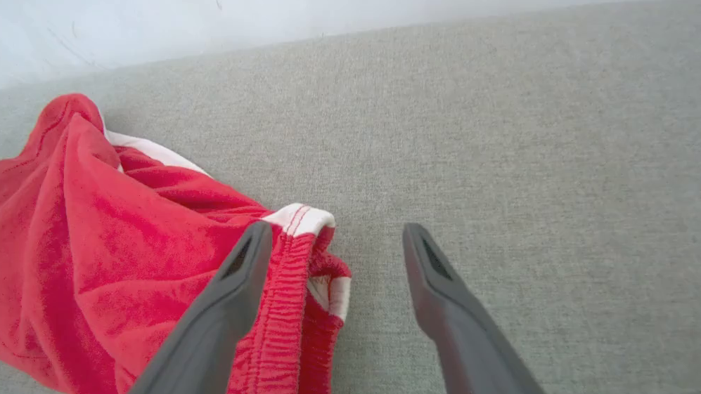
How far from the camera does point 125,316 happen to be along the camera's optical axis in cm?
15.0

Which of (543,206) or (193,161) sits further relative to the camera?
(193,161)

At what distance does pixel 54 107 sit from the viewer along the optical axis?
287 millimetres

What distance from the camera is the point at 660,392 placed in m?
0.13

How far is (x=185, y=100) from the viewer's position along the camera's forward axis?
0.969ft

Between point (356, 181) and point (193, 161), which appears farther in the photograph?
point (193, 161)

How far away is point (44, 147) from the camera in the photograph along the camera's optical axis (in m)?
0.28

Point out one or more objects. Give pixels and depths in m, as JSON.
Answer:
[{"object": "garment", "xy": [100, 260], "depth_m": 0.170}]

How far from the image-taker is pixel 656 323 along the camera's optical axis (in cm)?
14.4

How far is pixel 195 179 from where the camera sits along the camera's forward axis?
21.8cm

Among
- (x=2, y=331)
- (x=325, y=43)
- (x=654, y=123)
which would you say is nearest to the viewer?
(x=2, y=331)

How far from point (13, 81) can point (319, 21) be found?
553 mm

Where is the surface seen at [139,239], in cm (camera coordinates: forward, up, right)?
(17.6, -2.3, -11.2)

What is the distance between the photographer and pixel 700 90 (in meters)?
0.22

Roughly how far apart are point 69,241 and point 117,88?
8.80 inches

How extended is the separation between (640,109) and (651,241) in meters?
0.09

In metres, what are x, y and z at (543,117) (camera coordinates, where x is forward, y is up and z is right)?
(0.217, 0.049, 0.119)

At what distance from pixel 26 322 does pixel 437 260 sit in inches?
8.30
